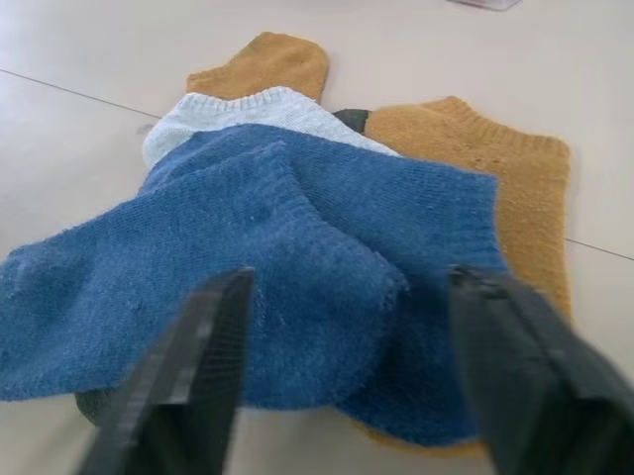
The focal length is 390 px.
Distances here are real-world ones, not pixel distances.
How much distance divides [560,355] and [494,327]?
14 millimetres

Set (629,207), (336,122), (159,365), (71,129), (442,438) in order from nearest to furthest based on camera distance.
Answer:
(159,365), (442,438), (629,207), (336,122), (71,129)

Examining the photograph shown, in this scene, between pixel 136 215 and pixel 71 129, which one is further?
pixel 71 129

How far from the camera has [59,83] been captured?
30.4cm

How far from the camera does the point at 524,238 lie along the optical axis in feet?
0.480

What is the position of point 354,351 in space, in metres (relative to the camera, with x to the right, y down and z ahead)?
(0.011, 0.030, 0.104)

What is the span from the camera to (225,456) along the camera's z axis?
0.075m

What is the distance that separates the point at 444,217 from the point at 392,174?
2.6 centimetres

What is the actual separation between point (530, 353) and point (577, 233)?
11.2cm

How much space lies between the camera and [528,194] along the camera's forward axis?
160 mm

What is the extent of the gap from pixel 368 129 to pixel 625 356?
0.136 m

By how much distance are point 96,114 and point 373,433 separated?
10.46 inches

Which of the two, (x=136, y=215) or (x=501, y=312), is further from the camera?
(x=136, y=215)

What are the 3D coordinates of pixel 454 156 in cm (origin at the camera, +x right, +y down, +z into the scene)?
(6.5, -3.7, 17.7)

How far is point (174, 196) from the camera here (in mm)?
155

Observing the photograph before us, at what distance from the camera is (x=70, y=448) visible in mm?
127

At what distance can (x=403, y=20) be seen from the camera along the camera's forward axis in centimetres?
29.6

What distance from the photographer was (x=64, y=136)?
0.253 metres

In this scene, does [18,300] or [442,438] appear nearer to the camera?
[442,438]

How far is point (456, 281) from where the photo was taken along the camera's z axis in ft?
0.328

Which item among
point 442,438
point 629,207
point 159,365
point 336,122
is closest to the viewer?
point 159,365

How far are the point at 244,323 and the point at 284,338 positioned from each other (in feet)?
0.068

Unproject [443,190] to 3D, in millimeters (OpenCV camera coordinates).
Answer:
(46, -16, 136)
